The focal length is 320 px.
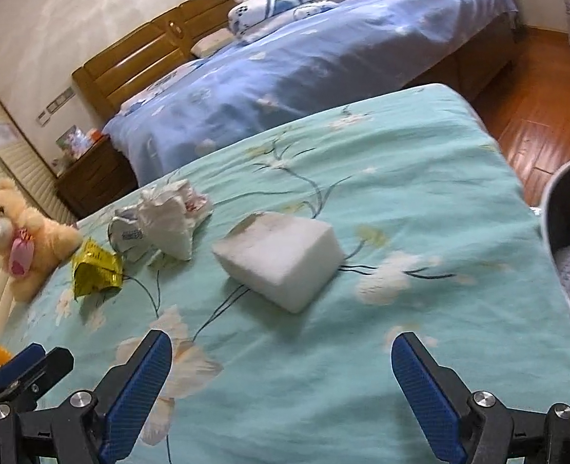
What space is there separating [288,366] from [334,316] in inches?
1.42

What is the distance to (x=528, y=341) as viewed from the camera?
4.10 inches

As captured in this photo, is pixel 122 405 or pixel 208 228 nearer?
pixel 122 405

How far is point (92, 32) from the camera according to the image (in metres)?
1.711

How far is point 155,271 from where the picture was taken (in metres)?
0.290

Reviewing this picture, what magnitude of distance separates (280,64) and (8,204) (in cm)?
59.1

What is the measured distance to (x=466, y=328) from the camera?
12.5 cm

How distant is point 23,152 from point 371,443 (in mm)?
2310

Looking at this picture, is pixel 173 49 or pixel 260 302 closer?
pixel 260 302

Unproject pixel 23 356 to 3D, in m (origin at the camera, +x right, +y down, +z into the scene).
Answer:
(-0.223, 0.103, 0.185)

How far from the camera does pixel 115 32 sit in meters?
1.811

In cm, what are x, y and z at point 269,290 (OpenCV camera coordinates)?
(-0.8, 3.2, 17.2)

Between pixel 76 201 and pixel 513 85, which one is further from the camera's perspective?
pixel 76 201

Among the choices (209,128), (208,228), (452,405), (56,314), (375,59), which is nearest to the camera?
(452,405)

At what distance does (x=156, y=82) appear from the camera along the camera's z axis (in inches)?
75.72

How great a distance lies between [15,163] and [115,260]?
5.748ft

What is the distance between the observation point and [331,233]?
0.177 metres

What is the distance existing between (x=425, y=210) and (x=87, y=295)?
1.219 ft

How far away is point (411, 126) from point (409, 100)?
66mm

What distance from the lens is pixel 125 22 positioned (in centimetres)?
182.2

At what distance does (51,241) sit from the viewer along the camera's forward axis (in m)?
0.458

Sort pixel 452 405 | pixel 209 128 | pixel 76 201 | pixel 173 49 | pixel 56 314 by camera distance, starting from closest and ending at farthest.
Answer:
pixel 452 405 → pixel 56 314 → pixel 209 128 → pixel 76 201 → pixel 173 49

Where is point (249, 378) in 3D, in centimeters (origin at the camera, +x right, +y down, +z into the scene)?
(-2.0, 8.0, 16.1)
